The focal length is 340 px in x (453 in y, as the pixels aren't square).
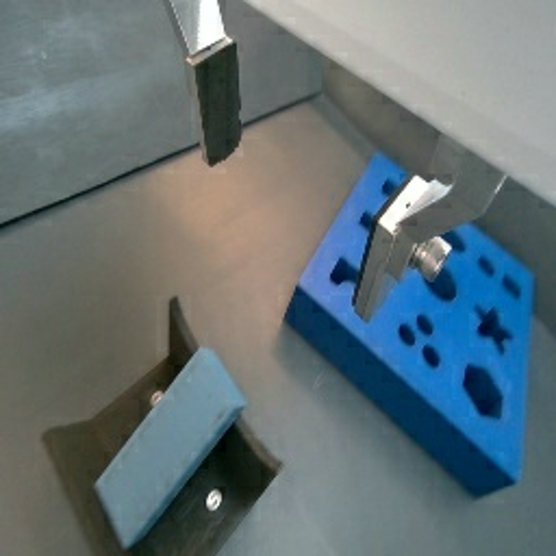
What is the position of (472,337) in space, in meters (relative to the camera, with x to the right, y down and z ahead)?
(0.207, 0.046, 0.347)

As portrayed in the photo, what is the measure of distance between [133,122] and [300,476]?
339mm

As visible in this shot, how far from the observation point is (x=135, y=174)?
401 mm

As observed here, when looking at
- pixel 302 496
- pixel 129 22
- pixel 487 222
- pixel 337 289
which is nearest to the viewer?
pixel 302 496

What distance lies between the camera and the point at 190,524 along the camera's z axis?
0.249 metres

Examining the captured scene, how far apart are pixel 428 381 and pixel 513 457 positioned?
0.084 m

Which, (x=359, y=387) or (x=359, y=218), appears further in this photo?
(x=359, y=218)

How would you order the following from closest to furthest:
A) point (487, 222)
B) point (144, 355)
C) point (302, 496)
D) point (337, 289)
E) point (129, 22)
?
point (302, 496) → point (144, 355) → point (337, 289) → point (129, 22) → point (487, 222)

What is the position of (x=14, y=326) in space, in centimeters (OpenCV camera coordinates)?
(-22.1, 3.1, 28.7)

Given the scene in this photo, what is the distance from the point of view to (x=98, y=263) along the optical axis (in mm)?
335

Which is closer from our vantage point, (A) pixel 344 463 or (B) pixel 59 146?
(A) pixel 344 463

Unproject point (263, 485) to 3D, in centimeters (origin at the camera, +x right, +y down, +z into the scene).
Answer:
(-0.6, 11.0, 23.9)

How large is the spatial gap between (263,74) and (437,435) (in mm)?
427

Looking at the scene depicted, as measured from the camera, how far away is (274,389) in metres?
0.322

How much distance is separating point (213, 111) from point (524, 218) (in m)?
0.474

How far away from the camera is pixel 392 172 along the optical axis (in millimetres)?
447

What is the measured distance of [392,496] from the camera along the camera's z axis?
30.4cm

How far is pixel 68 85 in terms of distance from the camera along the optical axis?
1.144ft

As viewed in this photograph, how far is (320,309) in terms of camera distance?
32.2 centimetres

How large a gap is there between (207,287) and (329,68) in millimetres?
388

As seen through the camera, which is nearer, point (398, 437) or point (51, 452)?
point (51, 452)

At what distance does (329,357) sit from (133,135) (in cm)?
29.2

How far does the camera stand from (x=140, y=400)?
0.280m
